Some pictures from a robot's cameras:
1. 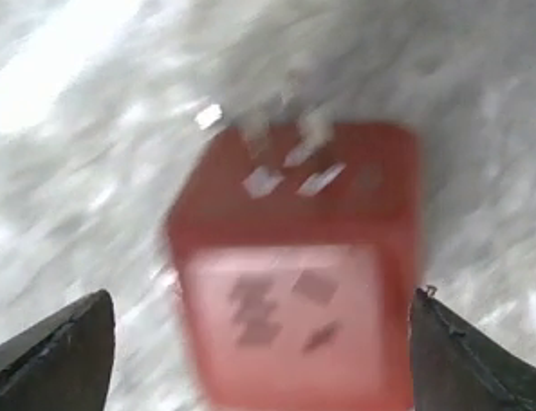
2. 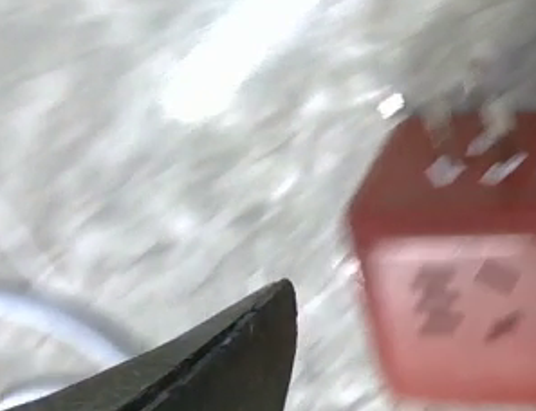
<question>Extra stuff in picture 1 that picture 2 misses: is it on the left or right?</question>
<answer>right</answer>
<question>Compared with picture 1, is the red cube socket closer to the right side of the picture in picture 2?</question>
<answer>yes</answer>
